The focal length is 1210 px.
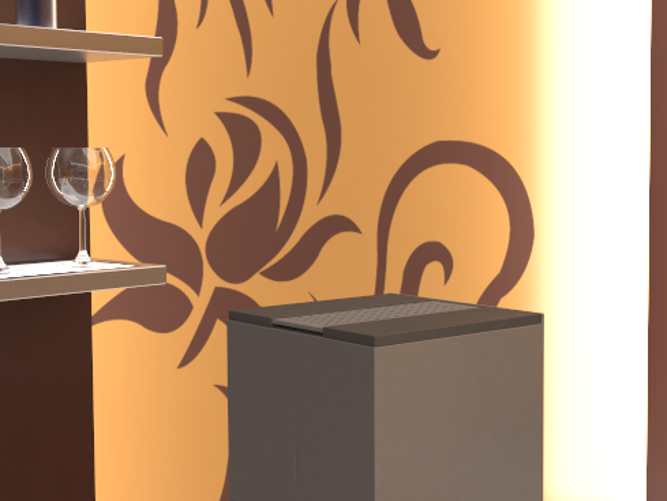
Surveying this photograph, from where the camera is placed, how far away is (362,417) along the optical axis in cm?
123

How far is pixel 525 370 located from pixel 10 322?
1.32 meters

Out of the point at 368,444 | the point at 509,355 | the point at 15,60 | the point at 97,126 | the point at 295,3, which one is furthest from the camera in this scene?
the point at 295,3

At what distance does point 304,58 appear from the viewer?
364 cm

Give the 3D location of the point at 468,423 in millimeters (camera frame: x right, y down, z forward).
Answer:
(145, 185, 1290)

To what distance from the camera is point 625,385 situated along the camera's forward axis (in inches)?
178

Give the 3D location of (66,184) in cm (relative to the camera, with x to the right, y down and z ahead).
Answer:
(-48, -12, 225)

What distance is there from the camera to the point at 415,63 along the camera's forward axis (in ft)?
12.7

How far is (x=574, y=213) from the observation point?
4.31 meters

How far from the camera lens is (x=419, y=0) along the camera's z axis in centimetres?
386

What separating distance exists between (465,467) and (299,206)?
2410 mm

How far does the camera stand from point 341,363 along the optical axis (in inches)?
49.1

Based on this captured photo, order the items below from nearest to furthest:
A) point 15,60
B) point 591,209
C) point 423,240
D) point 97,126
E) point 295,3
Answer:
point 15,60, point 97,126, point 295,3, point 423,240, point 591,209

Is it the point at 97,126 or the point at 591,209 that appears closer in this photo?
the point at 97,126

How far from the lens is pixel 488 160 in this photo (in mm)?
4064

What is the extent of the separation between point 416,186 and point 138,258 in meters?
0.98

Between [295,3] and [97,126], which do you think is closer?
[97,126]

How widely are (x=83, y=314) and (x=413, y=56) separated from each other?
5.73ft

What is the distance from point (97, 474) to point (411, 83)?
152cm

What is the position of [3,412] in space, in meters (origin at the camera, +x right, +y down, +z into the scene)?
(-0.62, 0.31, 2.37)

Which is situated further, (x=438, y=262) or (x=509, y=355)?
(x=438, y=262)

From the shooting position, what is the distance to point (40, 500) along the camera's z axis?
243cm

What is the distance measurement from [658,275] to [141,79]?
2.60 metres
